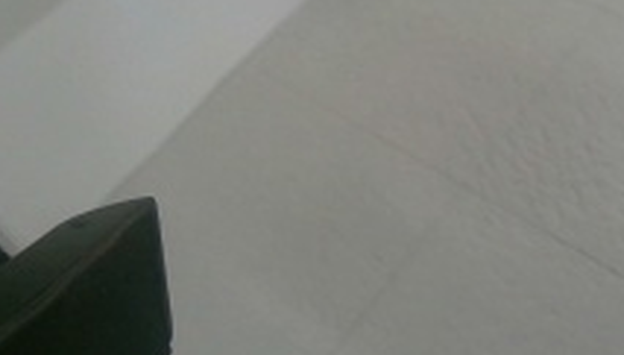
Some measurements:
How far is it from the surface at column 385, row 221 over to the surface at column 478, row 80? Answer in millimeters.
65 millimeters

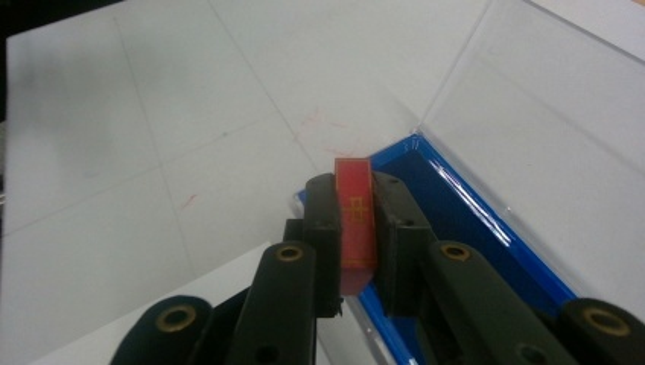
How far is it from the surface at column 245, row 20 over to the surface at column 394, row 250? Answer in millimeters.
305 millimeters

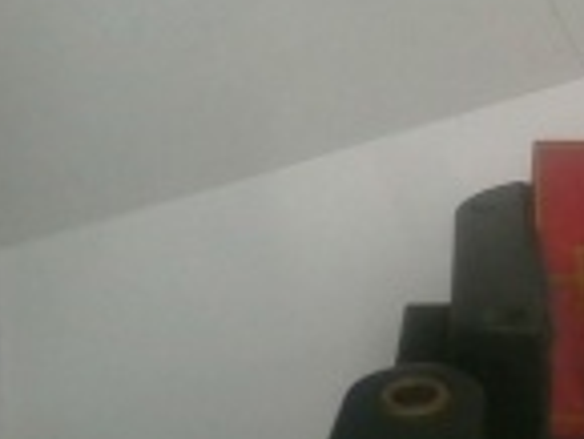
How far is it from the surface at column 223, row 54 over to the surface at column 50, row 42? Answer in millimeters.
33 millimeters

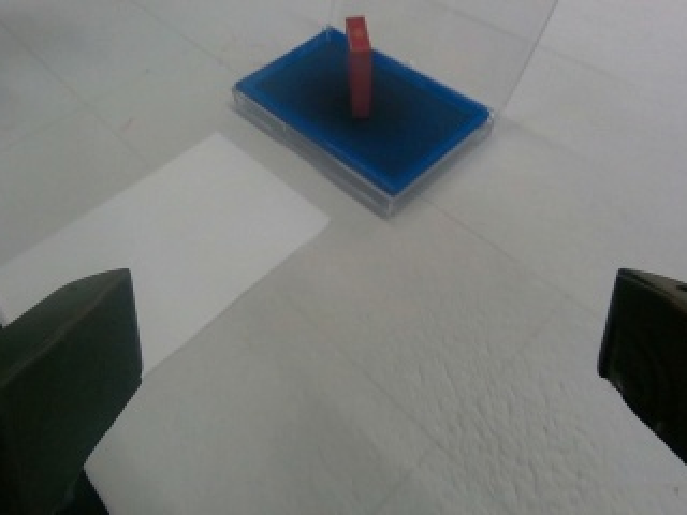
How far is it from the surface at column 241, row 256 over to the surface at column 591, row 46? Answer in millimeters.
279 millimeters

